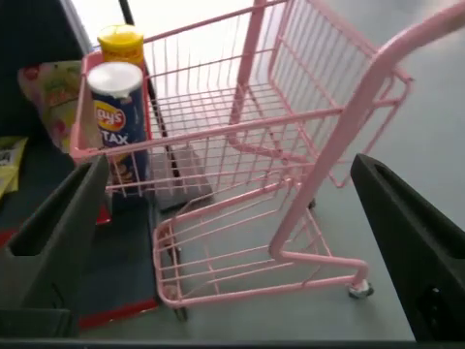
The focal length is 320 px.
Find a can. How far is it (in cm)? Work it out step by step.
Pixel: (120, 38)
Endpoints: (100, 45), (142, 45)
Size in the image = 142 − 100 = 42 px
Physical size ≈ 6.3 cm
Depth = focal length × physical size ÷ size in the image = 320 × 6.3 ÷ 42 = 48.0 cm
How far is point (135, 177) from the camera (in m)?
0.52
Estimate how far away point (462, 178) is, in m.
1.29
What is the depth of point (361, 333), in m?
0.97
